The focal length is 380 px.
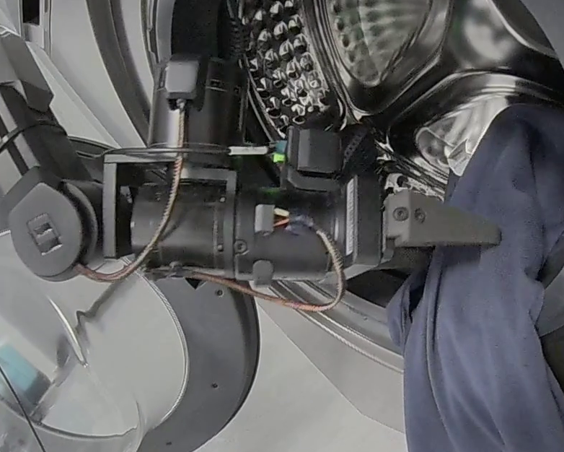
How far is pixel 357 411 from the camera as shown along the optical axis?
656 millimetres

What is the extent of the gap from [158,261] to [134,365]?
0.889ft

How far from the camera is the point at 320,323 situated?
1.358ft

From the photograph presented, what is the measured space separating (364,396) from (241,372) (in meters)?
0.21

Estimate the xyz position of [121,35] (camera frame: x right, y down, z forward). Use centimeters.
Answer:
(-12.5, -14.8, 28.0)

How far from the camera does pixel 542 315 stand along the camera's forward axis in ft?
0.57

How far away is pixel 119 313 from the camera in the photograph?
1.258 ft

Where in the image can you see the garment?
(485, 374)

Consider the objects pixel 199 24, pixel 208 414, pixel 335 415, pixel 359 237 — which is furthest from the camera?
pixel 335 415

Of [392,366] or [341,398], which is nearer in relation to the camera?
[392,366]

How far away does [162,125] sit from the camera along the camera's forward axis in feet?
0.66

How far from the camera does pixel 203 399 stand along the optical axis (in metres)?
0.44

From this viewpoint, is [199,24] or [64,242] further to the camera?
[199,24]

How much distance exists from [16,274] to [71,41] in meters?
0.22

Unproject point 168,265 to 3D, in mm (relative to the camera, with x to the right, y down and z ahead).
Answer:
(-60, 19, 199)

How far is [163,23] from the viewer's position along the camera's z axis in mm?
233

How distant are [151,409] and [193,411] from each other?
0.05m

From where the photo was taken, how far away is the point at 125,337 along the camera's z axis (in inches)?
15.38
